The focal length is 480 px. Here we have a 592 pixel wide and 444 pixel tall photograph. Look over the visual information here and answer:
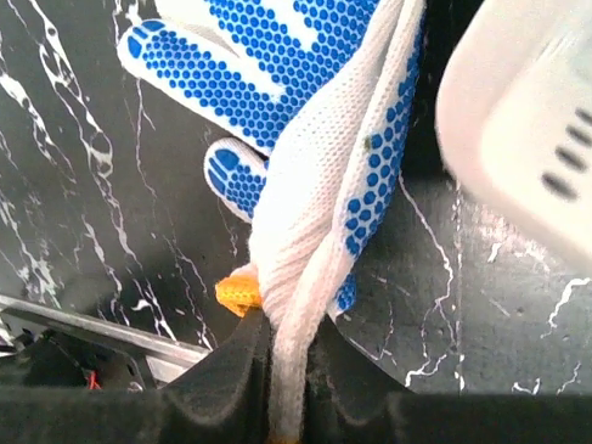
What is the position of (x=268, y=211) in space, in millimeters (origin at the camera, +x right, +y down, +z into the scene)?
(-7, -3, 117)

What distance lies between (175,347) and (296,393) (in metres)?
0.242

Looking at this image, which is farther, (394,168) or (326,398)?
(394,168)

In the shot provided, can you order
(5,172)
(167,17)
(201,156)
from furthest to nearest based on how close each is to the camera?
1. (5,172)
2. (201,156)
3. (167,17)

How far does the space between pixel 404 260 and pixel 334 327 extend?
3.75 inches

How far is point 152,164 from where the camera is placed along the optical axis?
26.1 cm

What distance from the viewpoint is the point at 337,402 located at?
0.225 feet

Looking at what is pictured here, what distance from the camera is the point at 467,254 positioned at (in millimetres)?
184

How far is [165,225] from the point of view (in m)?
0.277

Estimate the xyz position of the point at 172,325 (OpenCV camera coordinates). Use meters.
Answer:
(-0.084, 0.070, 0.318)

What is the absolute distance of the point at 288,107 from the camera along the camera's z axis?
0.180 metres

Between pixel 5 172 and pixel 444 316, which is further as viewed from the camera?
pixel 5 172

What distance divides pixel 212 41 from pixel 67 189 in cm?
18.3

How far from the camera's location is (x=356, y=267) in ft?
0.707

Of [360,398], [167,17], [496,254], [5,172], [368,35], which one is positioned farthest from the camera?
[5,172]

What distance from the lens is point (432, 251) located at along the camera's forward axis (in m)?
0.192

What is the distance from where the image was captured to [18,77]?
29.2 cm

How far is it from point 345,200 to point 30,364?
1.169 ft

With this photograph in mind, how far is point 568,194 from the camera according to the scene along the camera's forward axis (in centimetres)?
9.3

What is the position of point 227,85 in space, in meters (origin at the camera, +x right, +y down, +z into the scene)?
(-0.026, -0.052, 0.186)

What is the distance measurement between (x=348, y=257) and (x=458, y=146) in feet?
0.120

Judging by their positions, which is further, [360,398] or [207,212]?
[207,212]

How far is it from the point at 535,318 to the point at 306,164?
0.124 meters
